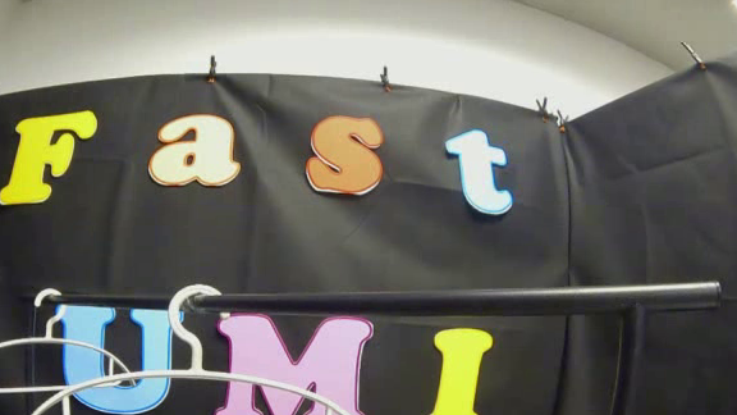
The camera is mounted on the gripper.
distance from the black rail @ x=449, y=300 to point x=282, y=213 is roughly 0.8 m
Out of the black rail @ x=449, y=300 and point x=282, y=213, closest to the camera is the black rail @ x=449, y=300.
From the lens, point x=398, y=81 is about 1.4 m away.
Of point x=325, y=62 and point x=268, y=411, the more remote from the camera is point x=325, y=62.
Comparing how far point x=491, y=69 and point x=285, y=24 are from the camera, the farther is point x=491, y=69.
Point x=92, y=63 appears at a camera distance of 1.1 m.
The 3D distance between point x=325, y=62 and point x=491, y=69 comes to 0.7 m.
